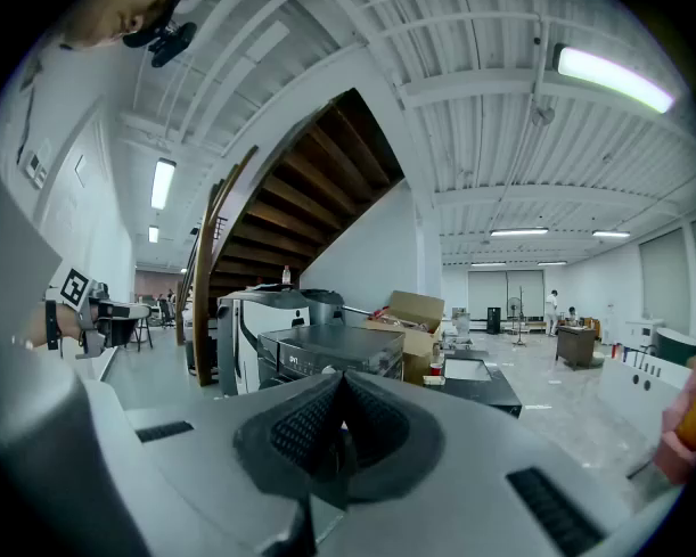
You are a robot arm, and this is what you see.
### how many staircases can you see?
just one

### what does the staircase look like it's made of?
dark brown wood

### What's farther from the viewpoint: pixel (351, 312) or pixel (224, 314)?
Pixel (351, 312)

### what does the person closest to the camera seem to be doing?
they seem to be using a hand-held gripper device in a big open room, but the exact task isn't clear.

